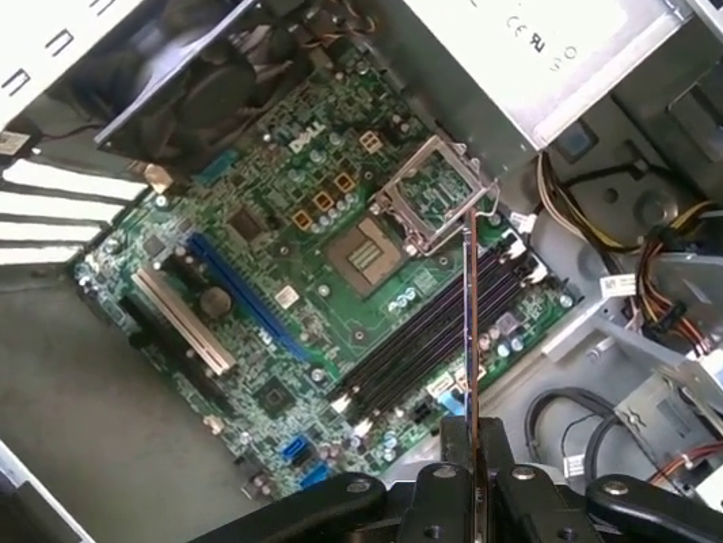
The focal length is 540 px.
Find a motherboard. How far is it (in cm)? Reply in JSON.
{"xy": [288, 287], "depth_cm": 35.7}
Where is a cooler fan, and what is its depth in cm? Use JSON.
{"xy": [194, 67], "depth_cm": 22.1}
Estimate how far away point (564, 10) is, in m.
0.209
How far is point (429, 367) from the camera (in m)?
0.354
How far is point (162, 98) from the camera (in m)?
0.221
